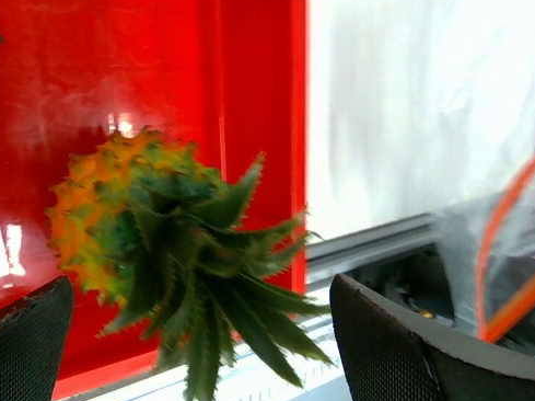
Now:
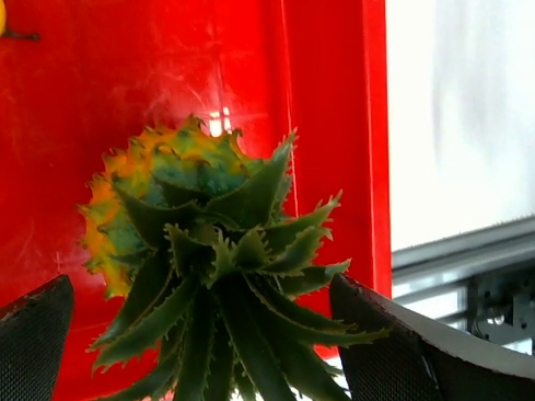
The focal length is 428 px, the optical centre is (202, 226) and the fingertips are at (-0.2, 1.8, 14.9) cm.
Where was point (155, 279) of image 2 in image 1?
[148, 275]
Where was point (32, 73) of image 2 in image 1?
out of view
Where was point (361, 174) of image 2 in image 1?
[284, 183]
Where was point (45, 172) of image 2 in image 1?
[1, 169]
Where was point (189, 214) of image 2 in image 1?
[171, 217]
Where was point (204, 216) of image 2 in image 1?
[180, 218]
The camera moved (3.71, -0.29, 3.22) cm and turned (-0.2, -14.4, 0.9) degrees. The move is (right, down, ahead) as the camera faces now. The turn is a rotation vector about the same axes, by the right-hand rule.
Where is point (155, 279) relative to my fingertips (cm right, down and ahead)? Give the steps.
Same point in image 1: (148, 275)
Lens distortion: small
Corrected for the turn = (148, 275) rotated by (0.2, 14.4, -0.9) degrees = (257, 273)
Shift in x = 257 - 155 = 102 px
Pixels from centre = 257 - 202 = 55 px
Depth = (focal length * move right - pixels from centre * move ahead) / shift = (428 * 3.71 - 55 * 3.22) / 102 = (1587.88 - 177.1) / 102 = 1410.78 / 102 = 13.8 cm
Right of the camera = (x - centre x) * depth / focal length = (155 - 202) * 13.8 / 428 = -1.5 cm
Down from the camera = (y - centre y) * depth / focal length = (279 - 226) * 13.8 / 428 = 1.7 cm
Offset = (right, down, depth) - fingertips = (-1.5, 1.7, 13.8) - (-0.2, 1.8, 14.9) = (-1.3, -0.1, -1.1) cm
Between the fingers? yes
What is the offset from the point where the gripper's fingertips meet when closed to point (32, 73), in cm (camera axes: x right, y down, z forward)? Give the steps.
Same point in image 1: out of view, so can't triangulate
Depth: about 23.9 cm
Right of the camera = (x - centre x) * depth / focal length = (32 - 202) * 23.9 / 428 = -9.5 cm
Down from the camera = (y - centre y) * depth / focal length = (73 - 226) * 23.9 / 428 = -8.5 cm
Offset = (right, down, depth) - fingertips = (-9.5, -8.5, 23.9) - (-0.2, 1.8, 14.9) = (-9.3, -10.3, 9.0) cm
Between the fingers? no
